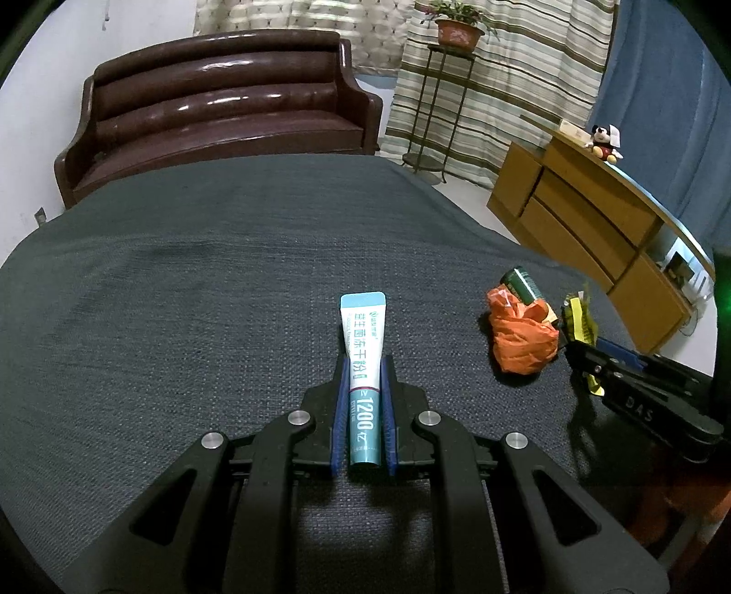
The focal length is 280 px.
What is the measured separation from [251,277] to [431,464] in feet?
0.540

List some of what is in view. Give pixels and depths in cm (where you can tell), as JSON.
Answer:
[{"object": "blue curtain", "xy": [667, 100]}, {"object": "glossy dark brown leather sofa", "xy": [219, 119], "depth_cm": 131.2}, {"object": "dark grey woven cloth", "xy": [205, 283], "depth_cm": 17.3}, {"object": "thin metal plant stand", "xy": [432, 105], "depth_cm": 157.3}, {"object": "potted plant", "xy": [458, 27]}]

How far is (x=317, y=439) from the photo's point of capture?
70mm

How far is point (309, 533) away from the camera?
3.54 inches

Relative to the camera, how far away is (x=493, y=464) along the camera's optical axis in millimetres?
63

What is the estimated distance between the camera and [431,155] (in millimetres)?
1832

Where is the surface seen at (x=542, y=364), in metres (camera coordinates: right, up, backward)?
(0.107, -0.042, -0.147)

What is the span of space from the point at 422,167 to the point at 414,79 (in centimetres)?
74.1

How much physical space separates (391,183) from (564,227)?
3.909 ft

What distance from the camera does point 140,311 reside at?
0.484 ft

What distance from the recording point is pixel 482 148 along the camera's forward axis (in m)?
1.711

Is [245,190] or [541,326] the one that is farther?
[245,190]

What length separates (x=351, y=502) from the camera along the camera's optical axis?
10.4cm

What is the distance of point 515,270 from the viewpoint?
0.635 ft

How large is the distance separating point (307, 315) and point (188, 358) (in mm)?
78

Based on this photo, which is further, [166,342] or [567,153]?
[567,153]

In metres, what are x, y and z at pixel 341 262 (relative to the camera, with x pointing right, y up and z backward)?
(-0.019, 0.025, -0.206)

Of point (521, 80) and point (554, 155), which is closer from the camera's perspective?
point (554, 155)
